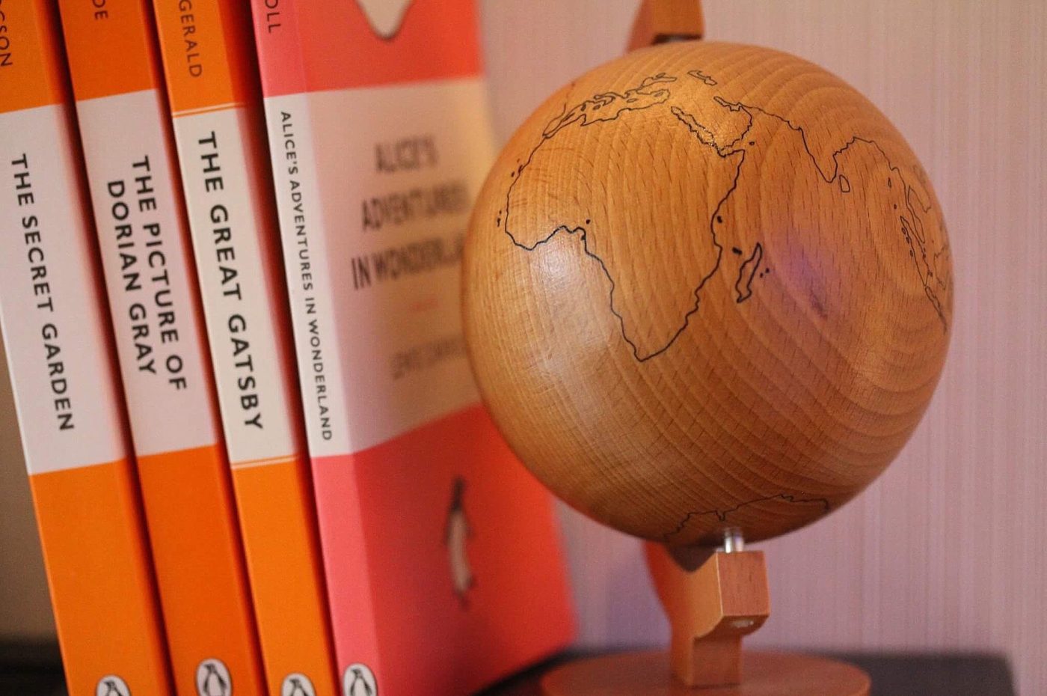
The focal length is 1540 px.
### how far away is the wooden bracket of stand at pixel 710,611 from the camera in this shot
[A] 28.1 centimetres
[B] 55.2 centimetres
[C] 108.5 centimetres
[A] 28.1 centimetres

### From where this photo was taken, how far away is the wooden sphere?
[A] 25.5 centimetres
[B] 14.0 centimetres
[A] 25.5 centimetres

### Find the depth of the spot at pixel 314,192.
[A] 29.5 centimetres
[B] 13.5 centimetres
[A] 29.5 centimetres

